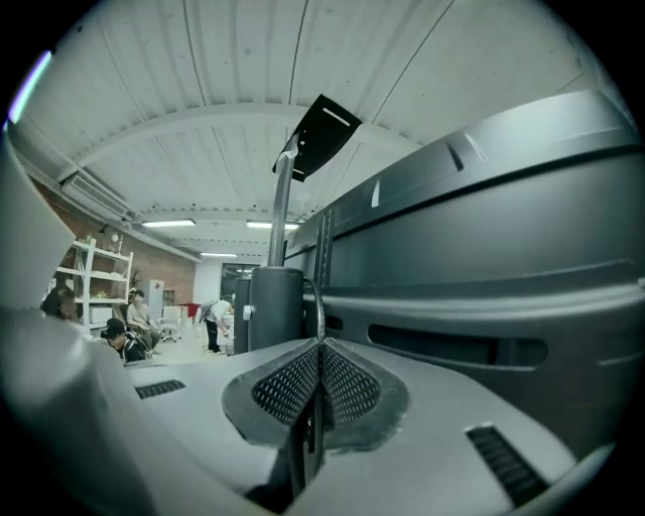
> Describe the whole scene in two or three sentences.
A wide fisheye view shows an indoor workspace with a ribbed white ceiling and strip lights. A large dark grey panel fills the right side, and a metal pole with a black plate on top rises near the middle. On the left, several people are sitting or bending over near a white shelving unit and a brick-coloured wall.
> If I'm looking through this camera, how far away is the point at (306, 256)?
14.6 inches
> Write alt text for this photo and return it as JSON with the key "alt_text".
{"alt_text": "Fisheye view from a gripper in a white-ceilinged workspace, with a large dark grey panel on the right and people in the background on the left."}
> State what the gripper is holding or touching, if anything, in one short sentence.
The gripper doesn't appear to be holding anything.
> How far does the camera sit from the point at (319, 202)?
94.2 inches
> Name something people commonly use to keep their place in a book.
A bookmark
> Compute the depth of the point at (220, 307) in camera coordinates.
112.7 inches
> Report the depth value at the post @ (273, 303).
4.5 inches
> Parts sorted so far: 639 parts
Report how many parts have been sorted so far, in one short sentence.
So far, 639 parts have been sorted.
